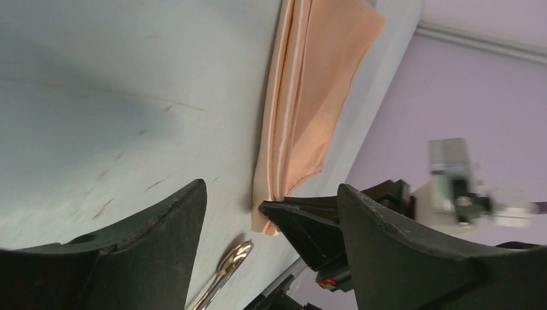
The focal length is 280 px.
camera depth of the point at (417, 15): 67.1 cm
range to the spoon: 30.2 cm
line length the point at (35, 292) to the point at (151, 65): 10.6 cm
